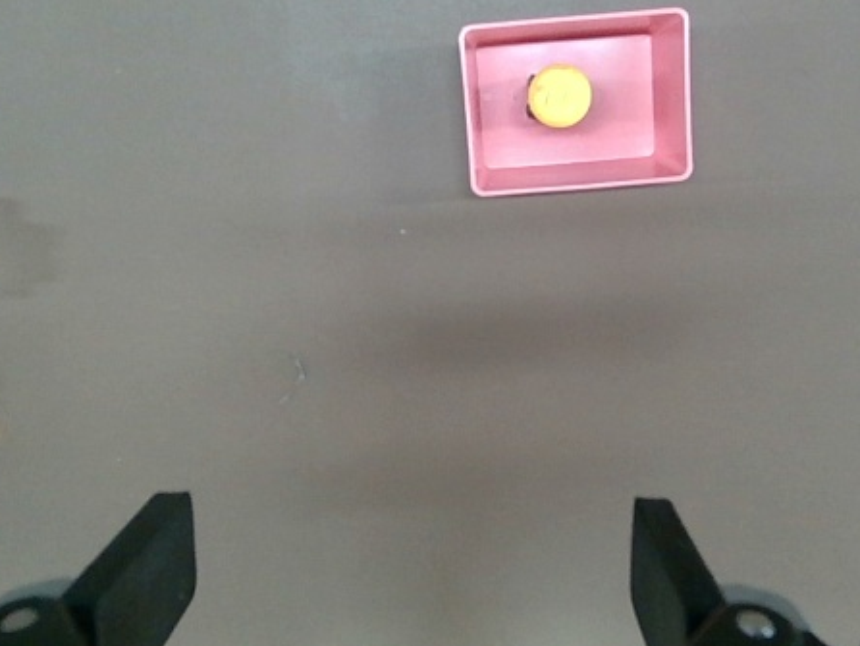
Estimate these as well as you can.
If the gripper is at the image centre, which way, left or right, must it move in the image to reach the yellow button at (562, 93)?
=> right
If this image were displayed normally, would the part of the pink bin at (633, 137) show up on the left or right half?
=> right
